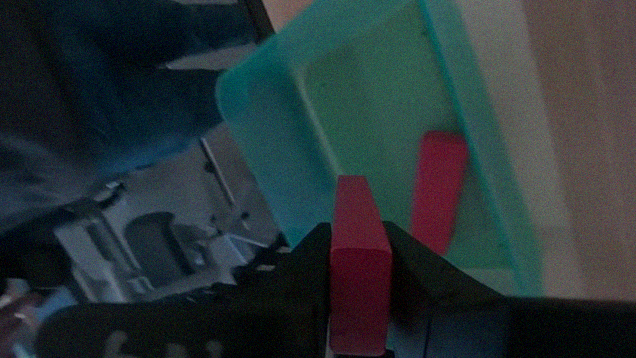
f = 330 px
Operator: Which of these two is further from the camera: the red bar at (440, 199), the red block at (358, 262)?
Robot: The red bar.
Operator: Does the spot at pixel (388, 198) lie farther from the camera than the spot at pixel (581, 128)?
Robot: Yep.
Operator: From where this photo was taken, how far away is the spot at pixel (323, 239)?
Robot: 9.1 centimeters.
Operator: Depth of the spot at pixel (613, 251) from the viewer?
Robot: 16.4 centimeters.
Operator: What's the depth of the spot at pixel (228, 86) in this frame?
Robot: 18.2 centimeters.
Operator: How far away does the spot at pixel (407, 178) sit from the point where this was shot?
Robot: 21.5 centimeters.
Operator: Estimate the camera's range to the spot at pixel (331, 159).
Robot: 24.4 centimeters.
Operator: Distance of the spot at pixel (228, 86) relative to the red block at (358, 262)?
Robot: 14.1 centimeters.
